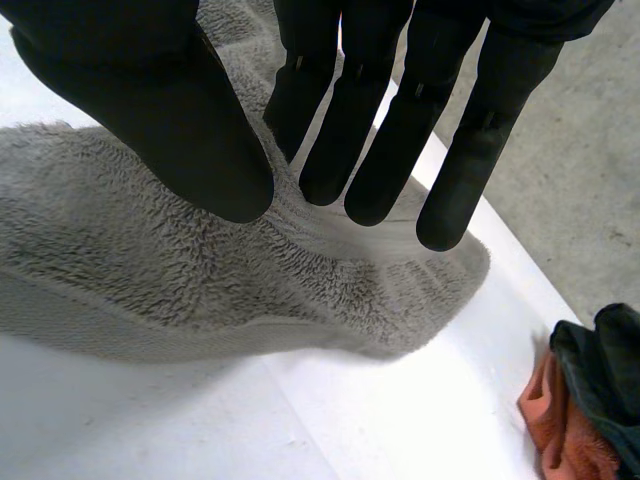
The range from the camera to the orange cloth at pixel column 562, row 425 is 26 cm.
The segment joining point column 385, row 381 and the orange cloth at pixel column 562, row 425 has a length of 15 cm.
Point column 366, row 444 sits 19 cm from the camera.
